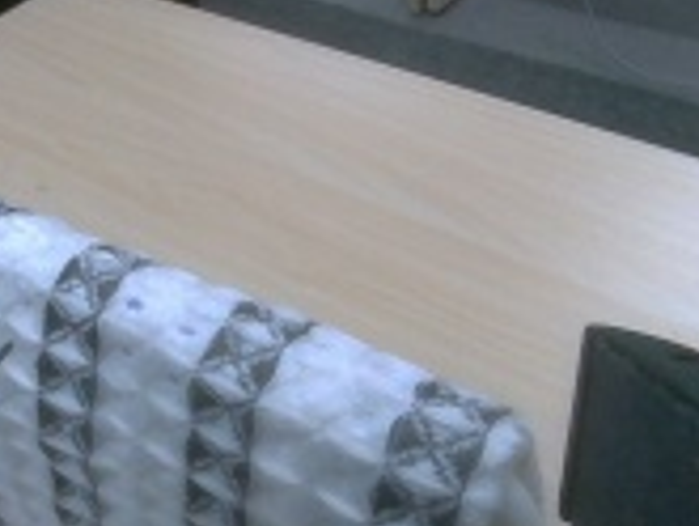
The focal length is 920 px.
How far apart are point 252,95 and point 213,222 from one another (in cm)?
11.9

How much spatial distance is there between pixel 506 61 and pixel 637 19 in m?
0.28

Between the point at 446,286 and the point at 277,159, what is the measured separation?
0.439ft

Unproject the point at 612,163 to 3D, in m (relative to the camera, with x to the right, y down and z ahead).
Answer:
(0.133, -0.051, 0.513)

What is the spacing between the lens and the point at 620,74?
5.570ft

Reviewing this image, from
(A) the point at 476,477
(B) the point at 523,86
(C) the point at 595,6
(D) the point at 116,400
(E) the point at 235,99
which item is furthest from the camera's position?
(C) the point at 595,6

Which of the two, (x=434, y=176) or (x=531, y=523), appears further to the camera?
(x=434, y=176)

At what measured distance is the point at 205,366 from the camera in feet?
0.50

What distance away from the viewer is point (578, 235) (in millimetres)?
472

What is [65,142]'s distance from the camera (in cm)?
53.8

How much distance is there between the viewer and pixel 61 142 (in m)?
0.54

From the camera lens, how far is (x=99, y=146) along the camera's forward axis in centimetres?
53.2

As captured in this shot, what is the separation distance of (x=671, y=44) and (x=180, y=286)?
1748mm

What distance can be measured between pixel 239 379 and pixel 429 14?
179.3cm

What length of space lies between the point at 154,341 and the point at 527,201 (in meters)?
0.36

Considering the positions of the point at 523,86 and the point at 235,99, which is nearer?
the point at 235,99

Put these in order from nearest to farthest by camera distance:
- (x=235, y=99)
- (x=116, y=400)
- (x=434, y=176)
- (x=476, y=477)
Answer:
(x=476, y=477) < (x=116, y=400) < (x=434, y=176) < (x=235, y=99)

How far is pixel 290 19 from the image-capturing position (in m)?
1.88

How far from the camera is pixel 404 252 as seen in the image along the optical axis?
1.522ft

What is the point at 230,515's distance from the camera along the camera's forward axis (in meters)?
0.16

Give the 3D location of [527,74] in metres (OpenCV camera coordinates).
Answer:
(0.300, -0.327, 1.707)

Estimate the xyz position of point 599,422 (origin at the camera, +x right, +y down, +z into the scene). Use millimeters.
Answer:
(25, 16, 97)

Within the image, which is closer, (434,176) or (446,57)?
(434,176)
